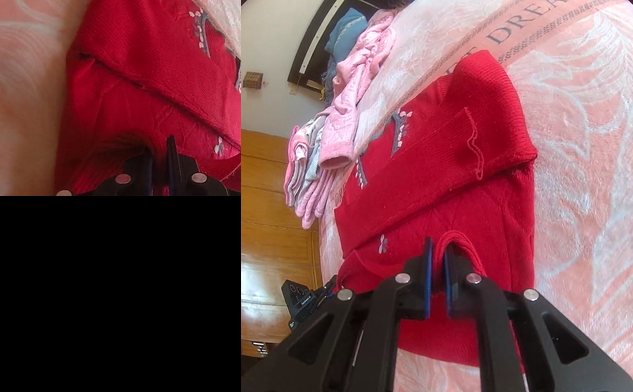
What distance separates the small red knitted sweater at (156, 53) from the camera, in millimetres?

197

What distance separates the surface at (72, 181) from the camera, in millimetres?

122

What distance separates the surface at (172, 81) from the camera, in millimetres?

203

